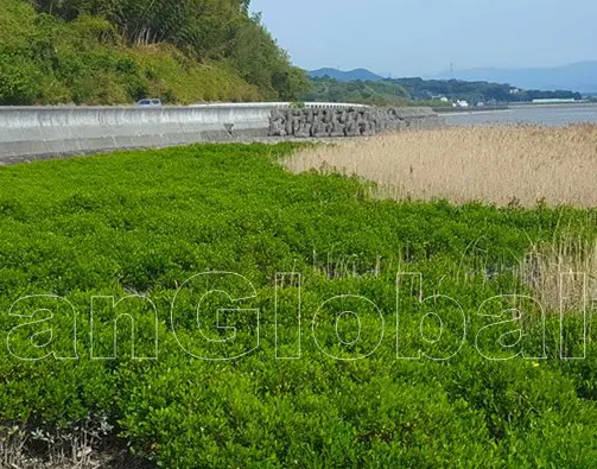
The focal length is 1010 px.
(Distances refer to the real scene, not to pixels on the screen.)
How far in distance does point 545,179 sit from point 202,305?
25.5ft

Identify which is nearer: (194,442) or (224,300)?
(194,442)

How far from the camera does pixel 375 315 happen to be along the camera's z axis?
653 centimetres

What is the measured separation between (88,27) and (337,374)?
4877 cm

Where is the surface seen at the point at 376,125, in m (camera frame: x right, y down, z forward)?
(3.10, -4.33, 41.21)

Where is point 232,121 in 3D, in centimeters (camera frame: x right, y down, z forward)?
(-239, -400, 3641)

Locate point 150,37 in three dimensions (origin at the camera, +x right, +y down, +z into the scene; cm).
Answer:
(-873, -1150, 6001)

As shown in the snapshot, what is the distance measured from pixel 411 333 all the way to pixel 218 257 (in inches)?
101

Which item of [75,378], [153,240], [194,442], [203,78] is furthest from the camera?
[203,78]

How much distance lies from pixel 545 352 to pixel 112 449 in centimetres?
249

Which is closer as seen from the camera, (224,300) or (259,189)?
(224,300)

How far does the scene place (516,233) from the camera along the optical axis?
30.5 ft

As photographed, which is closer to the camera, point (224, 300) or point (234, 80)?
point (224, 300)

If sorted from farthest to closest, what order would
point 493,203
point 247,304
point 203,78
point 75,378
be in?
point 203,78
point 493,203
point 247,304
point 75,378

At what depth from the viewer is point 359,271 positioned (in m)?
8.76

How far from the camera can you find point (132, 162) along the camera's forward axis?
1720 centimetres

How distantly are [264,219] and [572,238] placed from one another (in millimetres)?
2858

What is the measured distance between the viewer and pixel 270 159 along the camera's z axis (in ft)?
61.3

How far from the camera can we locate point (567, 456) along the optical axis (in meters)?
3.92

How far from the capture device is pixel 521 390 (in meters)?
4.91

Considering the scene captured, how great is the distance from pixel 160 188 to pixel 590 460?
9.56 m

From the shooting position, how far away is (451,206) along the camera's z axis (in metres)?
11.4

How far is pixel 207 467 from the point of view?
4042 mm
